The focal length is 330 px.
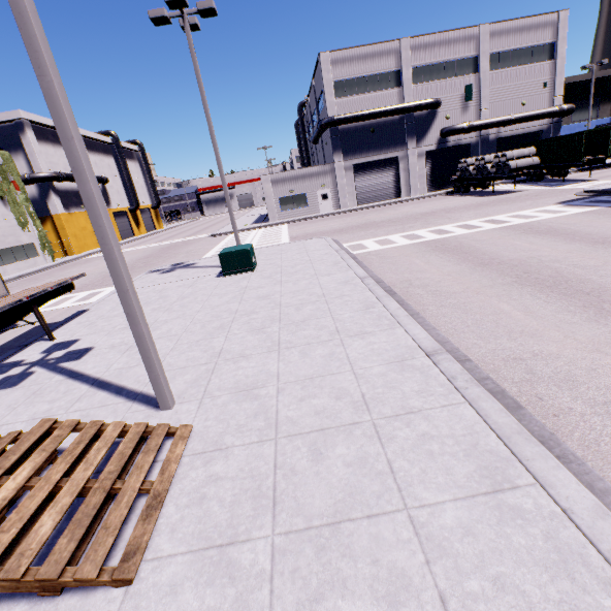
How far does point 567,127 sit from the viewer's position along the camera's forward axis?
4497 centimetres

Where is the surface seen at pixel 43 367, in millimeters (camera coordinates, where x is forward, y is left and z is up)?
(7928, 6203, -1471)

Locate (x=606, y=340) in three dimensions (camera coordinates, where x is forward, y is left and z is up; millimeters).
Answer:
(5424, -4972, -565)

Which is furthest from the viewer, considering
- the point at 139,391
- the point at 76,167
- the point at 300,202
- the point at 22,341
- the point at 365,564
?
the point at 300,202

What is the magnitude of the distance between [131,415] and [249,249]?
30.1 ft

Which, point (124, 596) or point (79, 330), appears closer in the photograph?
point (124, 596)

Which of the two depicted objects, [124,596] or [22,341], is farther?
[22,341]

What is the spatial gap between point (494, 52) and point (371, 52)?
1267 centimetres

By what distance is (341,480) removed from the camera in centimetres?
350

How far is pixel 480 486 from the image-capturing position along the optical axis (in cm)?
315

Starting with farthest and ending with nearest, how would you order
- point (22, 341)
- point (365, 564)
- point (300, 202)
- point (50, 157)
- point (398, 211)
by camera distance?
1. point (50, 157)
2. point (300, 202)
3. point (398, 211)
4. point (22, 341)
5. point (365, 564)

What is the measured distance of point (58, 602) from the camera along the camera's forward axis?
113 inches

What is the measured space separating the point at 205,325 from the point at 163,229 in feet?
202

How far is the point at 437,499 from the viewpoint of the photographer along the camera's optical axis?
312cm

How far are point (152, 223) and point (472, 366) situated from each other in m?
71.4

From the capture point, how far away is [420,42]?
105 feet

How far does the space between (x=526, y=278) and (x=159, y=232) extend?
61.9 metres

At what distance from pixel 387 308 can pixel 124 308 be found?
5294 mm

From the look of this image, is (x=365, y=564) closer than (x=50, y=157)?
Yes

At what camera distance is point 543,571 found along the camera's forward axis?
2.45 meters

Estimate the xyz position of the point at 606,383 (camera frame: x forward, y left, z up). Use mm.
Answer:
(4498, -4111, -1059)

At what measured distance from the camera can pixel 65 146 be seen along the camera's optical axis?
13.1ft

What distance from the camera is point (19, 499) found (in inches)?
160
